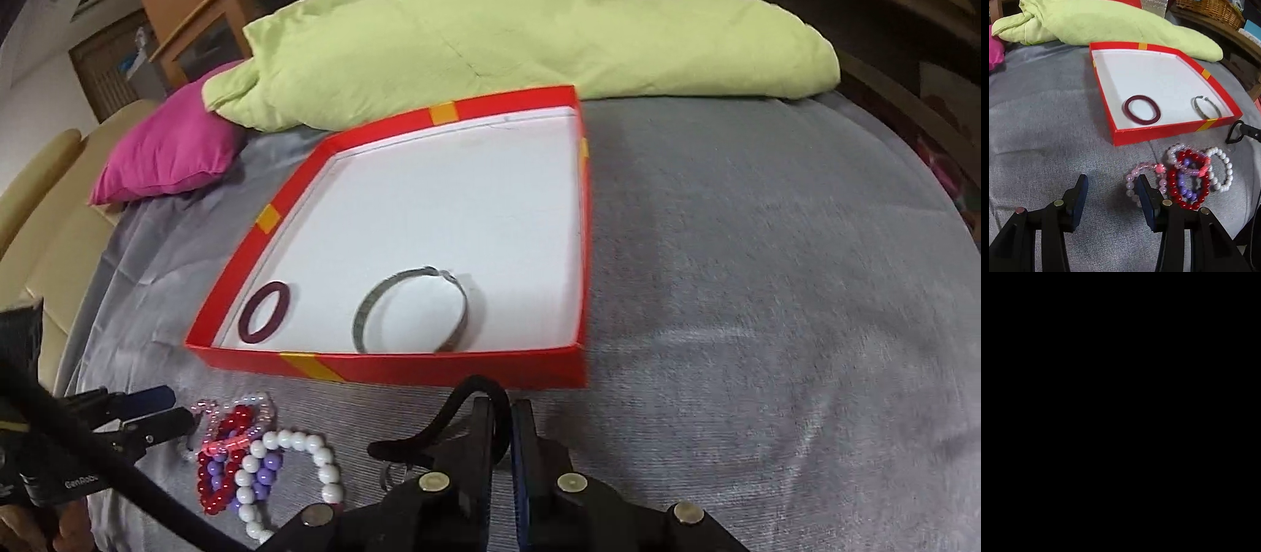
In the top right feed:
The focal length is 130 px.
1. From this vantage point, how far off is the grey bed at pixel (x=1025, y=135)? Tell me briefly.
Looks like 13.7 cm.
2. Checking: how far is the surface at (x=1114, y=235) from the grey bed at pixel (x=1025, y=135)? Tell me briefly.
Around 15.8 cm.
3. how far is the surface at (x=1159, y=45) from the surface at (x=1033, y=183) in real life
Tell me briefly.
Close to 40.8 cm.
